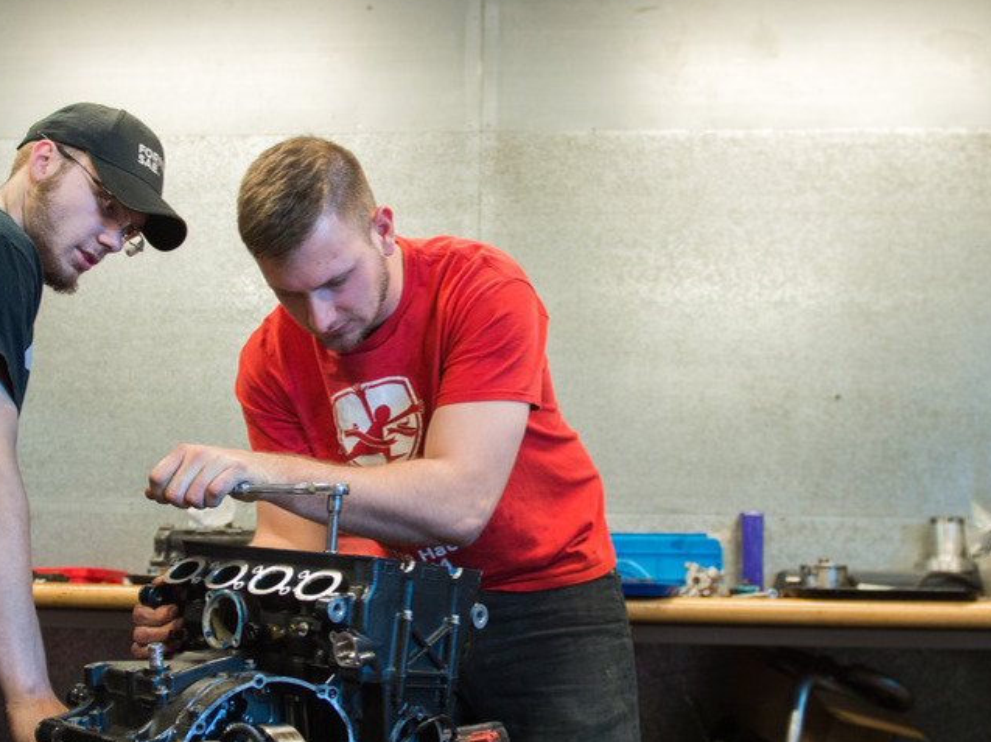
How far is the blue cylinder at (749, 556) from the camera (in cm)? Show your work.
Endpoints: (752, 512), (752, 588)
Physical span ≈ 22.5 cm
Apparent span = 588 - 512 = 76 px
Focal length ≈ 1140 px
Distance from the camera = focal length * physical span / apparent span = 1140 * 22.5 / 76 = 337.5 cm
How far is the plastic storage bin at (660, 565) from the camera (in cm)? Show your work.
Endpoints: (615, 565), (723, 565)
Physical span ≈ 29.5 cm
Apparent span = 723 - 615 = 108 px
Distance from the camera = focal length * physical span / apparent span = 1140 * 29.5 / 108 = 311.4 cm
